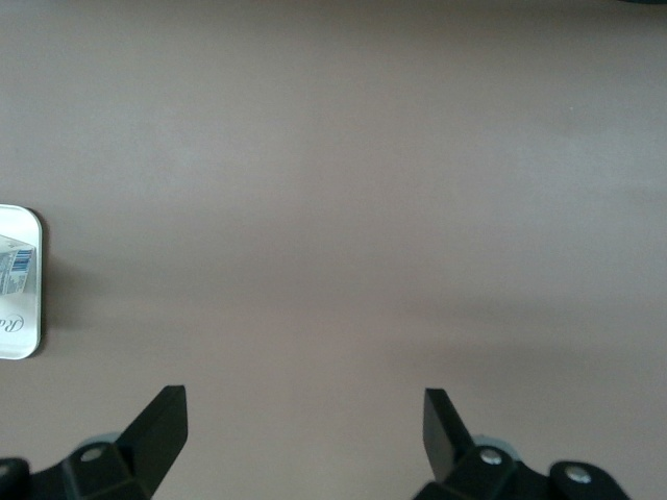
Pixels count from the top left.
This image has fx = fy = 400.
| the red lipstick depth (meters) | can't see any red lipstick |
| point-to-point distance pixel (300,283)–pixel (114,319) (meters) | 0.275 |
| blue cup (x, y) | can't see any blue cup |
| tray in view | yes |
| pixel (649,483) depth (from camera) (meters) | 0.596 |
